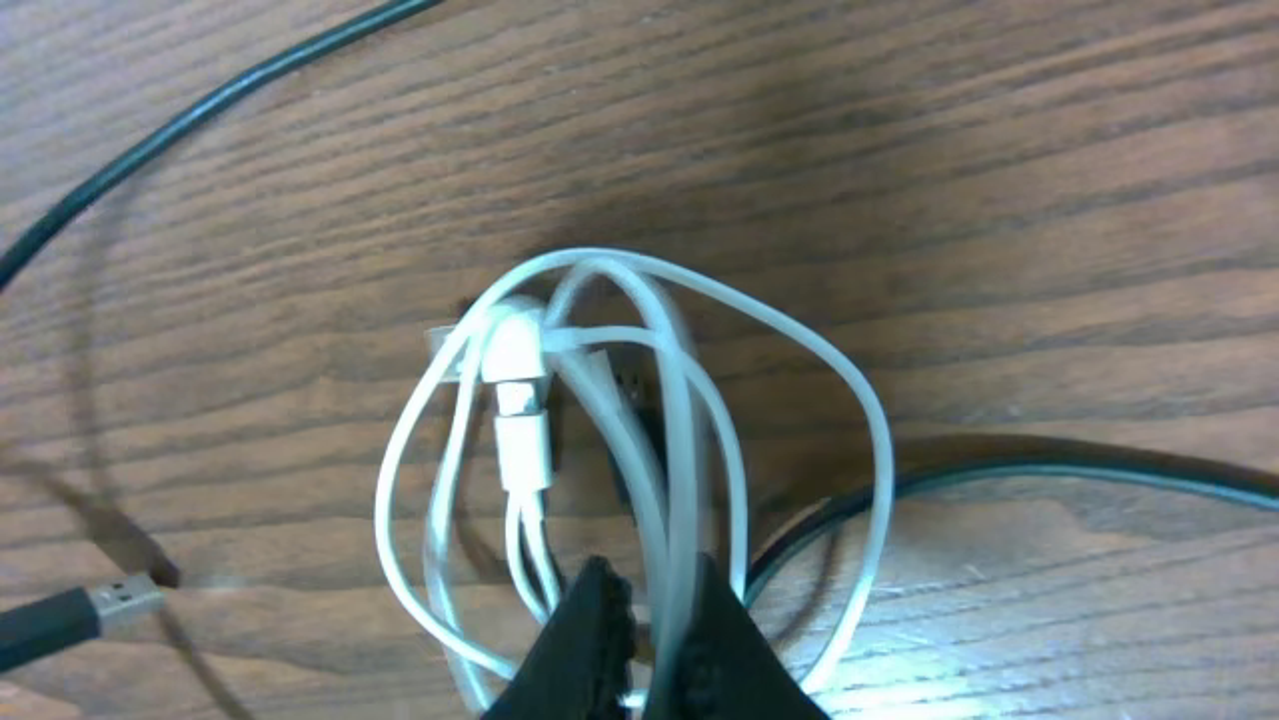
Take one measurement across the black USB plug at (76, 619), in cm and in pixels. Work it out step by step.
Actual span ≈ 1.2 cm
Opposite edges: (67, 593), (84, 640)
Span in the image = sqrt((84 - 67)^2 + (640 - 593)^2) = 50 px
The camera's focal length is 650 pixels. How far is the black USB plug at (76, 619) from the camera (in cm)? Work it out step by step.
Distance from the camera = focal length * actual span / span in the image = 650 * 1.2 / 50 = 15.6 cm
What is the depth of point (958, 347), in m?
0.126
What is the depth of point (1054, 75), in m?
0.124
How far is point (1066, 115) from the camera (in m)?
0.123
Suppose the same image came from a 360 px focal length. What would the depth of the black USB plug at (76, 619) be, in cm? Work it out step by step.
Distance from the camera = focal length * actual span / span in the image = 360 * 1.2 / 50 = 8.6 cm
